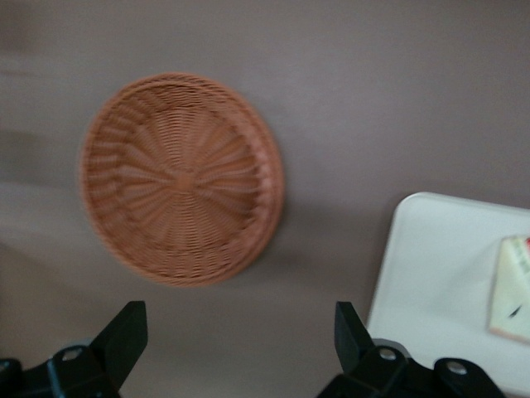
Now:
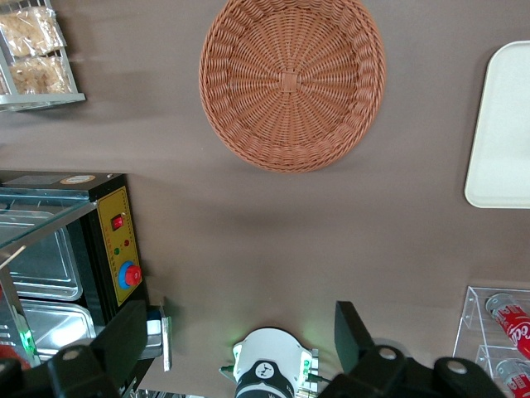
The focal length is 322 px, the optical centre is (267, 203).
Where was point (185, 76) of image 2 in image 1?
[77, 151]
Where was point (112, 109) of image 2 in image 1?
out of view
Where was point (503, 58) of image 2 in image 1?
[412, 206]
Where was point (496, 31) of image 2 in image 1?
[406, 177]
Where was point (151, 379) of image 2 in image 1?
out of view
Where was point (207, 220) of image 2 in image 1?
[75, 312]
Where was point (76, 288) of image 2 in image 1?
out of view
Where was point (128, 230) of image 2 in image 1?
out of view
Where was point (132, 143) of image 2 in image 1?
[4, 209]
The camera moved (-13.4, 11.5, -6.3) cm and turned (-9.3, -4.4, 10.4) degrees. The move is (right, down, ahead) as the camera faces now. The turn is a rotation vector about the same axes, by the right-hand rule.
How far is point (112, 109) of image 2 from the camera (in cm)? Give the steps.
Match in image 1: out of view, so can't triangulate
Depth ≈ 61.7 cm
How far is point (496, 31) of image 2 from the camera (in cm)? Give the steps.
Match in image 1: (406, 177)
Lens distortion: small
Without the rotation = (406, 177) rotated by (9.3, 4.4, -10.4) degrees = (429, 92)
Parallax in x = 429 − 496 = -67 px
Pixels from centre = 429 − 267 = 162 px
Depth = (focal length × move right − pixels from centre × move ahead) / parallax = (322 × (-13.4) − 162 × (-6.3)) / (-67) = (-4314.8 − (-1020.6)) / (-67) = -3294.2 / (-67) = 49.2 cm
